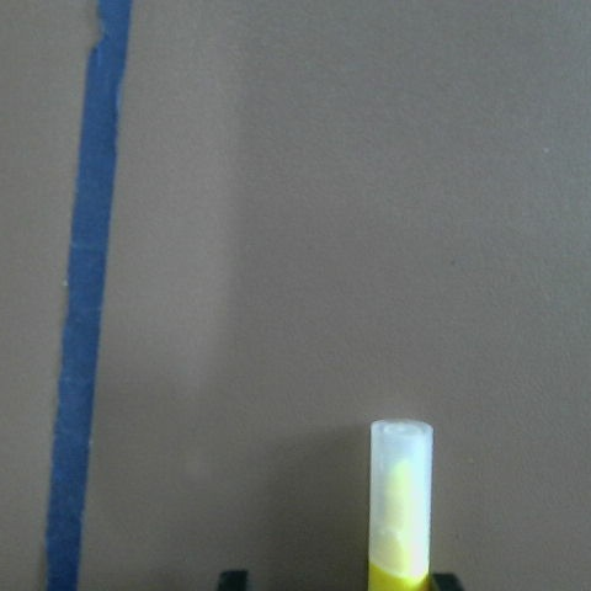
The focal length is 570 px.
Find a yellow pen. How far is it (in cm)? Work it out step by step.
Pixel: (400, 493)
Endpoints: (370, 505), (430, 506)
Apparent size = √((430 − 370)² + (506 − 505)²) = 60 px
Physical size ≈ 1.6 cm
Depth = focal length × physical size ÷ apparent size = 570 × 1.6 ÷ 60 = 15.2 cm
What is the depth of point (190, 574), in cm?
15.8
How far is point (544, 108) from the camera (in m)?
0.15
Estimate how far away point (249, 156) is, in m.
0.15
